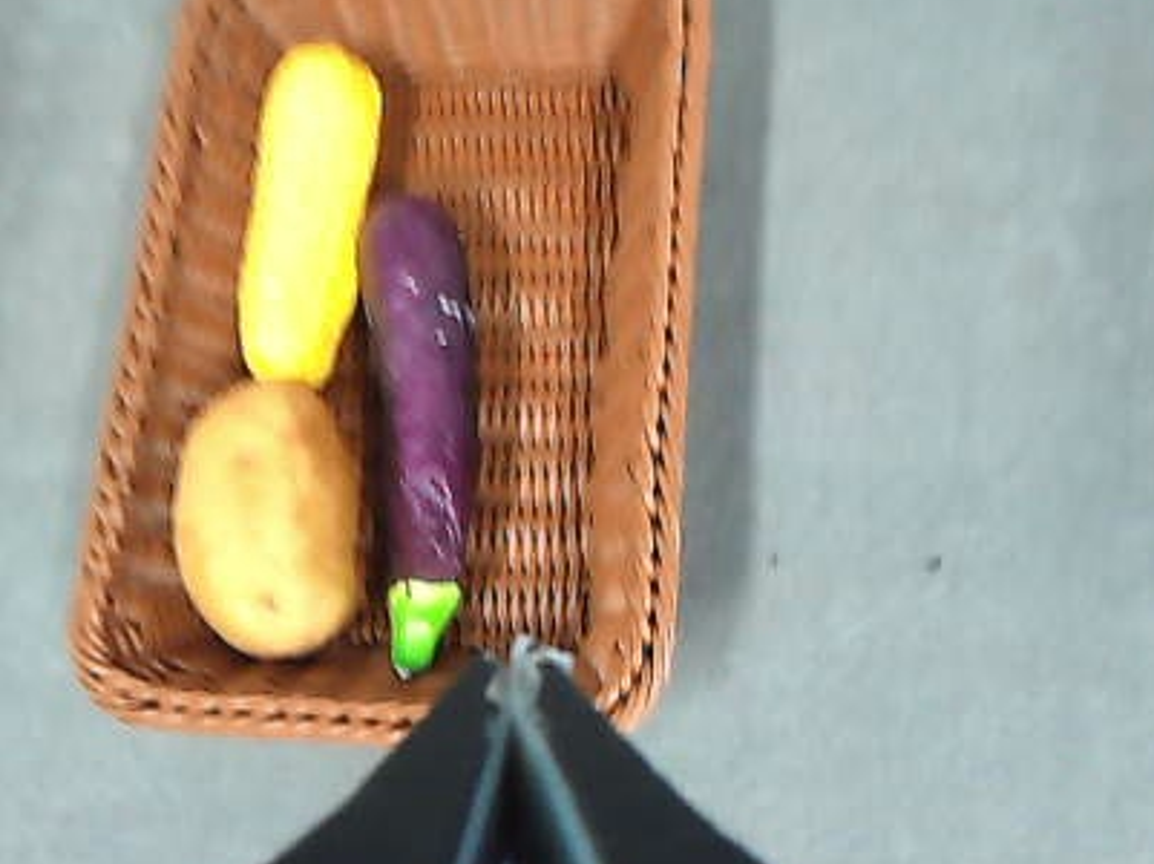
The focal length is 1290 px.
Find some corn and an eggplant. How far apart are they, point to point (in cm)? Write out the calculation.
Corn: at (309, 208), depth ≈ 46.2 cm
Eggplant: at (424, 396), depth ≈ 43.4 cm
Gap in the image plane ≈ 8.0 cm
Depth gap = 46.2 - 43.4 = 2.8 cm
Distance = sqrt(gap in the image plane^2 + depth gap^2) = sqrt(8.0^2 + 2.8^2) = 8.5 cm
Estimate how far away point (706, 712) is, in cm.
44.5
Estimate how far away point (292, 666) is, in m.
0.444
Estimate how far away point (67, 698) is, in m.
0.483
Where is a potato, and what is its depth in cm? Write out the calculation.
Pixel: (269, 516)
Opposite edges: (267, 384), (267, 658)
Size in the image = 658 - 384 = 274 px
Real size ≈ 9.0 cm
Distance from the camera = focal length * real size / size in the image = 1290 * 9.0 / 274 = 42.4 cm
